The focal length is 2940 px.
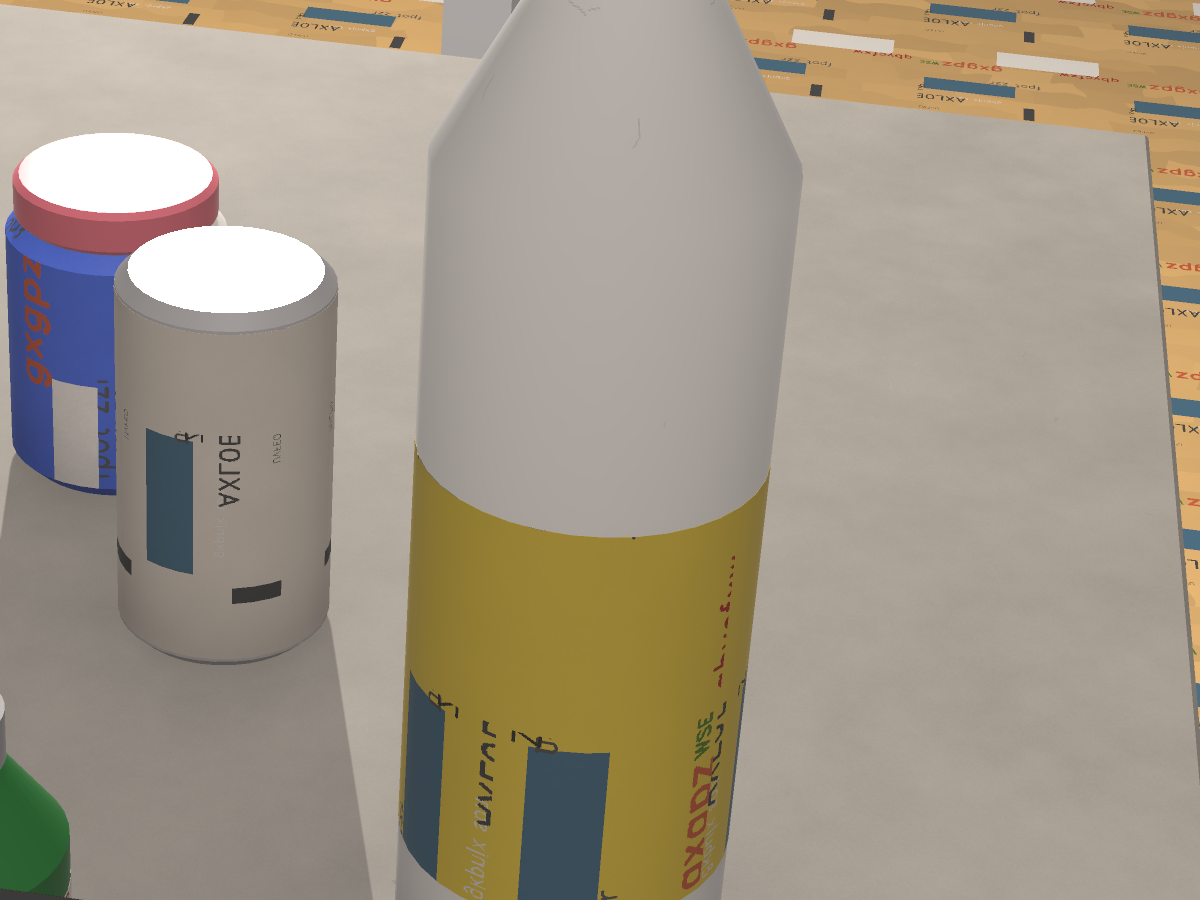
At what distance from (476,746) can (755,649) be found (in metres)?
0.222

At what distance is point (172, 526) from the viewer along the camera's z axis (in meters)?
0.878

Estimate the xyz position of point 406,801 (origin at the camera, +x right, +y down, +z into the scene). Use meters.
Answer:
(-0.050, 0.091, 0.763)

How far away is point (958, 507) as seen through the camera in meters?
1.020

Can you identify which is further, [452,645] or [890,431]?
[890,431]

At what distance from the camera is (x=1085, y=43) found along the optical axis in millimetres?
3968

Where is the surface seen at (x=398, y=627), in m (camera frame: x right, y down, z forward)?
(-0.064, 0.056, 0.930)

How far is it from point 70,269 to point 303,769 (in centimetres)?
19.0

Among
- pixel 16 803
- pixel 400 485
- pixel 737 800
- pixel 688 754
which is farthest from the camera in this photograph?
pixel 400 485

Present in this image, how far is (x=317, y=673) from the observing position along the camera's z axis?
0.905 metres

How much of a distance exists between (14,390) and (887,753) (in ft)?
1.046

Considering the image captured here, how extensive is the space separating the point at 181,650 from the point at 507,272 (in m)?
0.279

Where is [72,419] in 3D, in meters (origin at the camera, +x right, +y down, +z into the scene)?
(-0.174, -0.010, 0.968)

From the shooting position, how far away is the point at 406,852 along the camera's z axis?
0.770m

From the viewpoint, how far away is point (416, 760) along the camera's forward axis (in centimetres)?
75.0

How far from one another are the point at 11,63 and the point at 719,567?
0.689 metres

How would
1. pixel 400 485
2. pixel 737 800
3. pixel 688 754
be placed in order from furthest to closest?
pixel 400 485 > pixel 737 800 > pixel 688 754

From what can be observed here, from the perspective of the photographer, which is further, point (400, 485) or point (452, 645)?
point (400, 485)

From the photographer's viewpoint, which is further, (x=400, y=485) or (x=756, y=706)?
(x=400, y=485)

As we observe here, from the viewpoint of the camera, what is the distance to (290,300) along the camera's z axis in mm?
855

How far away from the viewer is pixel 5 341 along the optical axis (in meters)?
1.077

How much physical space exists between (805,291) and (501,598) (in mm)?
478

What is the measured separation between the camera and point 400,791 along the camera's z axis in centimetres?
77.2
